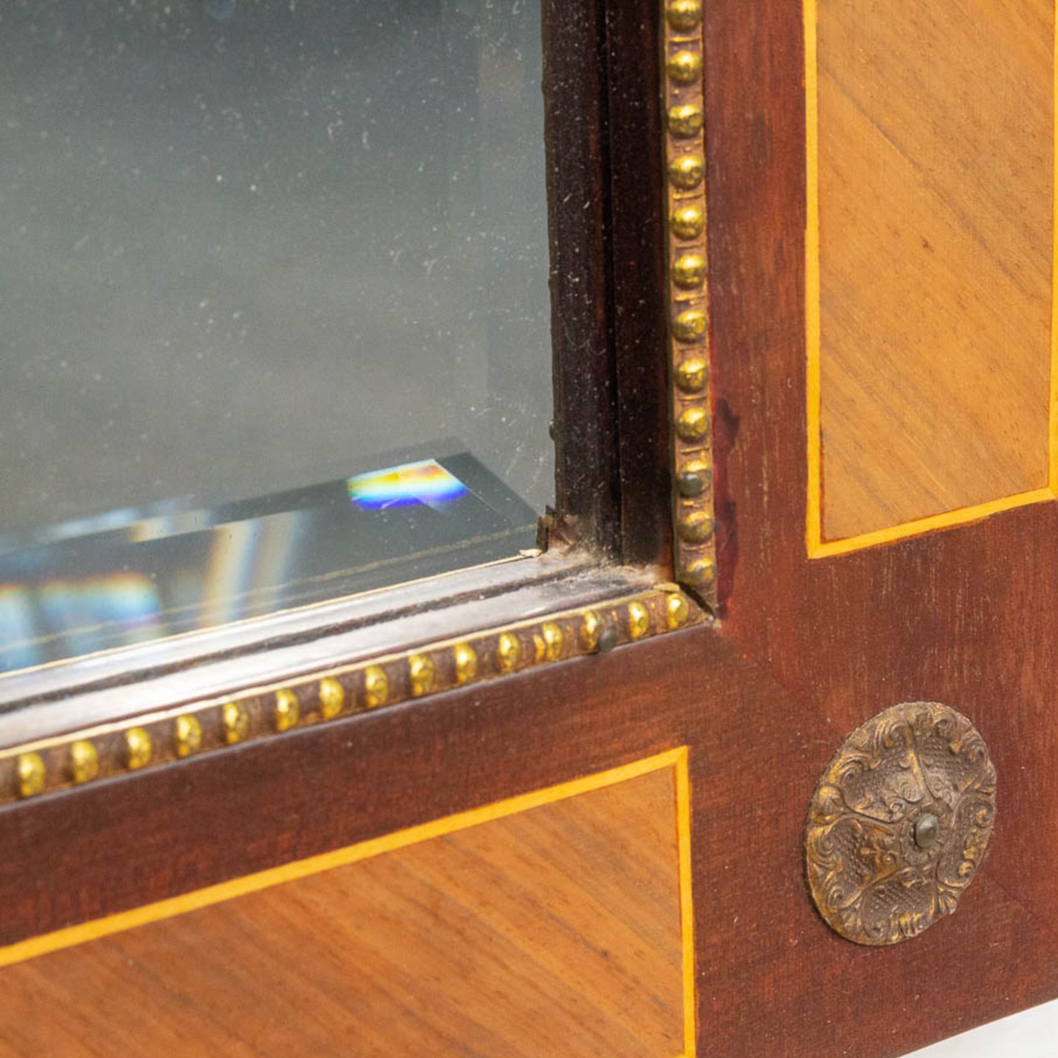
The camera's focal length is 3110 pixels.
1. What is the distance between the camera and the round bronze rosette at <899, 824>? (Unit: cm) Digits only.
48.0
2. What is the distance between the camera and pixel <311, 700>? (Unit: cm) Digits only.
41.4
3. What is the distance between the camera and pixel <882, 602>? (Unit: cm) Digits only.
46.7
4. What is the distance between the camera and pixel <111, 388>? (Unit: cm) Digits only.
41.7
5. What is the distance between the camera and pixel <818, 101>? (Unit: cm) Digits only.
43.8
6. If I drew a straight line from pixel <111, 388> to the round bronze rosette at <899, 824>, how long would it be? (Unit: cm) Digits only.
14.3
